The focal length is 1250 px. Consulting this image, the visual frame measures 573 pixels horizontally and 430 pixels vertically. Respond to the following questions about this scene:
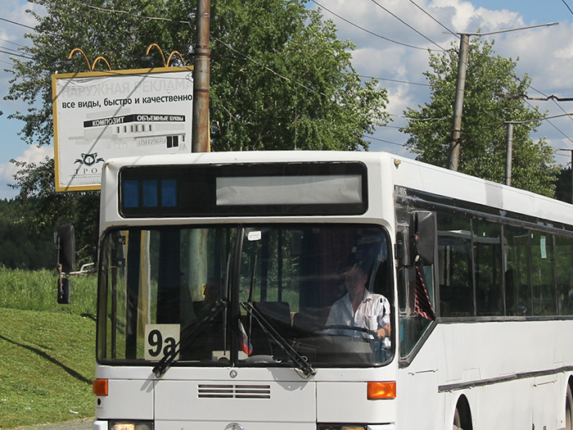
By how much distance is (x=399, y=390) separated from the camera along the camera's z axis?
925cm

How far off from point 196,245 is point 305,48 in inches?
1718

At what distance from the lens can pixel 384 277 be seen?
932 cm

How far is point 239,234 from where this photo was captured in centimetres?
956

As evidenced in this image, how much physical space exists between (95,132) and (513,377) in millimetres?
15874

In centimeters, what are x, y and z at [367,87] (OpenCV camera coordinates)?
(384, -609, 5962)

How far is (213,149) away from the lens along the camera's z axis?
53024mm

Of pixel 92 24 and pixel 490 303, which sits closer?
pixel 490 303

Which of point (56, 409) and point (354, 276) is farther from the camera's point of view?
point (56, 409)

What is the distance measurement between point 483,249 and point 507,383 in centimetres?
149

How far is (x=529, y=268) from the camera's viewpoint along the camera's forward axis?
1381 centimetres

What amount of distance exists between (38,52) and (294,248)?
57.0 metres

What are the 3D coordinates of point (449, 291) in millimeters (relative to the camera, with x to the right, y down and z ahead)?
(1424, 670, 10900)

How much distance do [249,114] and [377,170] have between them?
142 ft

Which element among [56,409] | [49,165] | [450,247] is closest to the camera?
[450,247]

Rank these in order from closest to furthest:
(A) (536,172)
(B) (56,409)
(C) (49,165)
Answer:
1. (B) (56,409)
2. (C) (49,165)
3. (A) (536,172)

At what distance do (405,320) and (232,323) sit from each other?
4.29 ft

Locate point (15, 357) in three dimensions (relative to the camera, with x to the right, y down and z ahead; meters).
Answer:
(-6.10, 3.21, 28.41)

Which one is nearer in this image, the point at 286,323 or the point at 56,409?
the point at 286,323

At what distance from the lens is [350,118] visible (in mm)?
52964

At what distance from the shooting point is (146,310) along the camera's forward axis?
968 cm

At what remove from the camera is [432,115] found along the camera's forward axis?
7774cm

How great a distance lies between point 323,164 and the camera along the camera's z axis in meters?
9.53
